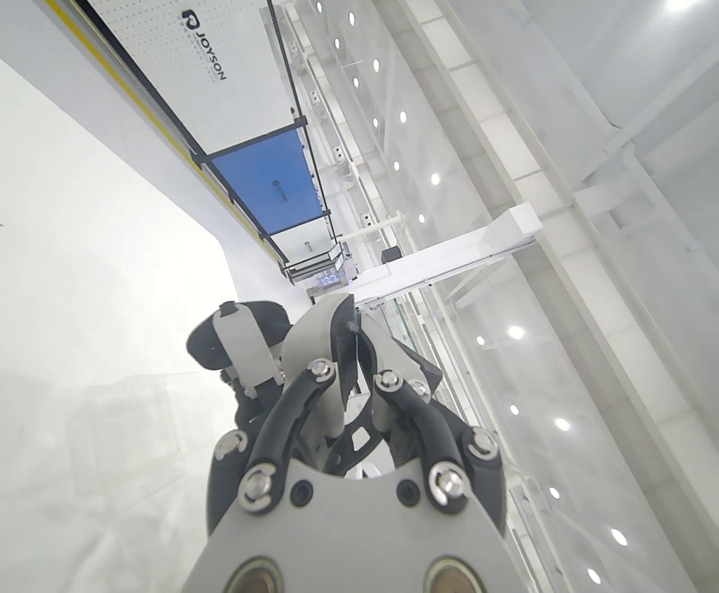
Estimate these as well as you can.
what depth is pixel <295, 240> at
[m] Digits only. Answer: 3.802
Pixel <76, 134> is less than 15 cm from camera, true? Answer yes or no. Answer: no
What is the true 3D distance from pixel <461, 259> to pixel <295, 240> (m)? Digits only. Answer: 2.330
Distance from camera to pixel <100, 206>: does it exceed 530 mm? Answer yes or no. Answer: no
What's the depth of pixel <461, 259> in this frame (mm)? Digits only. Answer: 2943
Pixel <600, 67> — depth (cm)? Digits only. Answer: 182.7
